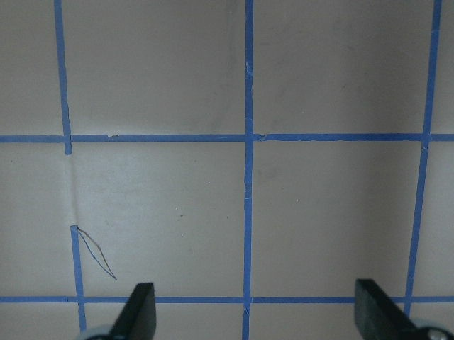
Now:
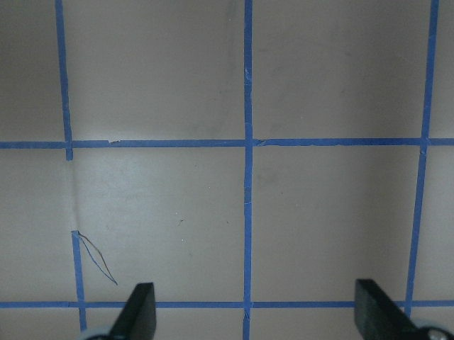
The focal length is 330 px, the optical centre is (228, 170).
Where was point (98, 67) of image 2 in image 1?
[97, 60]
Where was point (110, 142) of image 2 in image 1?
[109, 136]
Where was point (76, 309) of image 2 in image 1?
[76, 304]
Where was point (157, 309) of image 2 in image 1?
[157, 304]
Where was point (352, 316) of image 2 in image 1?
[352, 313]
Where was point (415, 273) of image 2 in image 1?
[415, 269]
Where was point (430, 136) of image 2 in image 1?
[431, 131]
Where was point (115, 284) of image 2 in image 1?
[115, 279]
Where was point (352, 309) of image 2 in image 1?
[352, 305]
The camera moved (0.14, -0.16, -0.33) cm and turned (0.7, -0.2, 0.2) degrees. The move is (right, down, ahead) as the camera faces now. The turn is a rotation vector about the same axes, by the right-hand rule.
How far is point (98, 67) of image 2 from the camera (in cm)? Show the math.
In image 1: (97, 60)
Lens distortion: small
Corrected for the turn = (97, 60) rotated by (-0.7, 0.2, -0.2) degrees = (98, 65)
Disparity in y = 65 - 67 = -2 px, too small to triangulate
Depth ≈ 43.4 cm
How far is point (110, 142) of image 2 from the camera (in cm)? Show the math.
In image 1: (109, 136)
Lens distortion: small
Corrected for the turn = (109, 136) rotated by (-0.7, 0.2, -0.2) degrees = (110, 141)
Disparity in y = 141 - 142 = -1 px, too small to triangulate
Depth ≈ 45.0 cm
